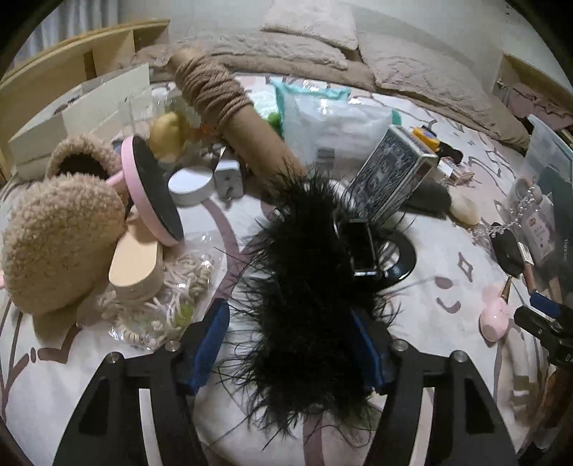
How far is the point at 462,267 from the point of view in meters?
0.18

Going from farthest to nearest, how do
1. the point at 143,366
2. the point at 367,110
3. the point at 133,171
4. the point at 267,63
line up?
1. the point at 267,63
2. the point at 367,110
3. the point at 133,171
4. the point at 143,366

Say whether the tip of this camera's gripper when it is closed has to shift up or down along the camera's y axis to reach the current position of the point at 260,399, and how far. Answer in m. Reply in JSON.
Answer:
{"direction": "down", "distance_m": 0.057}

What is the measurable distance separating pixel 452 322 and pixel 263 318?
0.16m

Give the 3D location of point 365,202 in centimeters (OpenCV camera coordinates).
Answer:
(7.9, -4.1, 19.9)

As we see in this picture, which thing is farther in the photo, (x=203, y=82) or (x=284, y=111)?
(x=284, y=111)

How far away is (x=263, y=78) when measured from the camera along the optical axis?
1.651 feet

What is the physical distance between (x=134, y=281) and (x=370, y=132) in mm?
261

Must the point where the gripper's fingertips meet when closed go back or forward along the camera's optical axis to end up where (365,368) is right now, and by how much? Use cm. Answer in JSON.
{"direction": "back", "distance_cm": 5.6}

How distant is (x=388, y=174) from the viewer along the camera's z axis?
0.561 ft

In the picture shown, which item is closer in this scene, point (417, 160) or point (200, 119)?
point (417, 160)

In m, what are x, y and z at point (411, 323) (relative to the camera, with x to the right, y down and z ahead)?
(0.097, 0.059, 0.139)

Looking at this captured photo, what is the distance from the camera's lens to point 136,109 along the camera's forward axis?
34.9cm

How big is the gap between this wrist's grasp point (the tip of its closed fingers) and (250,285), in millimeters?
33

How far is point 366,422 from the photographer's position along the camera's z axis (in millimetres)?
98

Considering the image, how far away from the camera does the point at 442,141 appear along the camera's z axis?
1.276 feet

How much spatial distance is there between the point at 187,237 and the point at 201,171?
8.0cm

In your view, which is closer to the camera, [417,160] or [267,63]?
[417,160]

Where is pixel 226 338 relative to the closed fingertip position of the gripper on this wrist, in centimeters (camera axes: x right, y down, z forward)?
(-3.7, 2.5, -0.1)

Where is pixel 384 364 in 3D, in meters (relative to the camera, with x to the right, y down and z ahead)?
(0.037, 0.043, 0.065)

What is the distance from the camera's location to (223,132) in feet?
0.59

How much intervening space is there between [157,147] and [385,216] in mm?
237

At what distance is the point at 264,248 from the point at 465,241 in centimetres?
24.0

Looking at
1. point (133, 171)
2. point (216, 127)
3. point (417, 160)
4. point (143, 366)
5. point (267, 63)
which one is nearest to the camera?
point (143, 366)

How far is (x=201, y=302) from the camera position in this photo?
0.465 feet

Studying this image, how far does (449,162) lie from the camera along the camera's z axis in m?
0.30

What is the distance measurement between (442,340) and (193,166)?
0.966 ft
